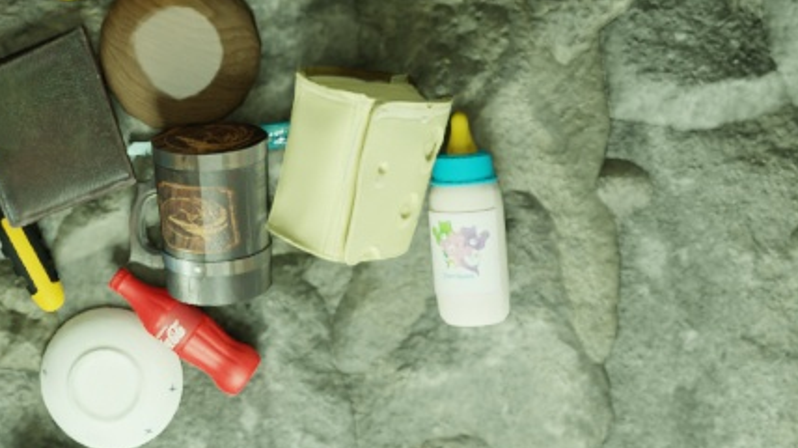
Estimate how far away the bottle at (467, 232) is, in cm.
117.9
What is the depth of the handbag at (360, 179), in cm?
115.0
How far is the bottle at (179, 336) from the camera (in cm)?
121.2
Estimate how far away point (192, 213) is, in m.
1.147
